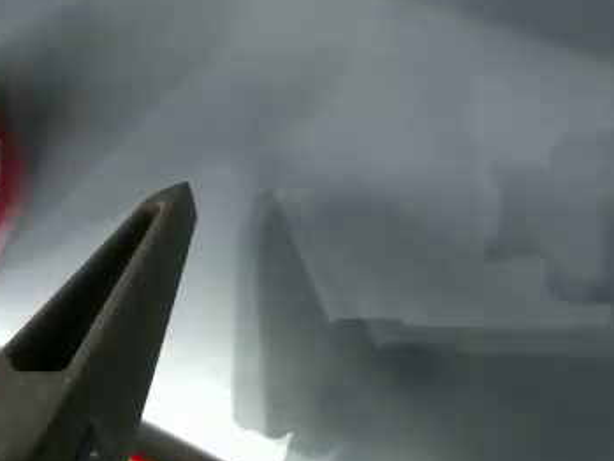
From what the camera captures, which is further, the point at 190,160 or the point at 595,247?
the point at 190,160

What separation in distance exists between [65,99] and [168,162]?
0.040m

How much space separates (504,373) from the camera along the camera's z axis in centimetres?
13.9

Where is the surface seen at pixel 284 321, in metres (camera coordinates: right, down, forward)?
(-0.005, 0.024, 0.153)

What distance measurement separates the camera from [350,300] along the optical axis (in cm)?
15.1

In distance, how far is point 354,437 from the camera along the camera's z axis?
141mm

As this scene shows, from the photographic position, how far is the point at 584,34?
0.515 ft

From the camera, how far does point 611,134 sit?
14.8 centimetres

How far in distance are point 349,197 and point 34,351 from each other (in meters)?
0.090

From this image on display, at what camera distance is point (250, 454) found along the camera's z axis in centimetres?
14.7

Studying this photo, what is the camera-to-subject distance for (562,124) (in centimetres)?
15.2

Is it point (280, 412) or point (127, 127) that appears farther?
point (127, 127)

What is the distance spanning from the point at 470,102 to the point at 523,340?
66mm

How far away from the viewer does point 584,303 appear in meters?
0.139

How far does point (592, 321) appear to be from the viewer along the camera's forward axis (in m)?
0.137

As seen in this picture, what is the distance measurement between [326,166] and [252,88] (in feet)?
0.110

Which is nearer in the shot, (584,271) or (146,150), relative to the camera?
(584,271)

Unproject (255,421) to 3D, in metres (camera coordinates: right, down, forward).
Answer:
(-0.012, 0.047, 0.148)

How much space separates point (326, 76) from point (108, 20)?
0.073 meters

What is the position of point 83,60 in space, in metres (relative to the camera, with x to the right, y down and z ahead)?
(-0.067, -0.052, 0.186)

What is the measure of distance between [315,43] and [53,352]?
0.117m
